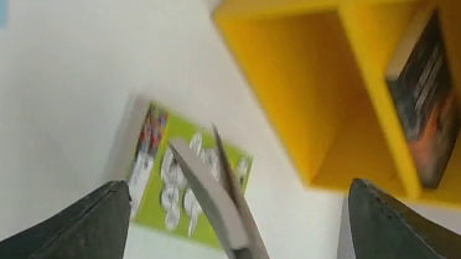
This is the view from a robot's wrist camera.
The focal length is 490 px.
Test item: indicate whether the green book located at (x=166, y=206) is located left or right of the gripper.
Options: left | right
left
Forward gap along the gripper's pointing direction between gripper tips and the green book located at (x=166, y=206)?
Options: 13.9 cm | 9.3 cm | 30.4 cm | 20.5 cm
20.5 cm
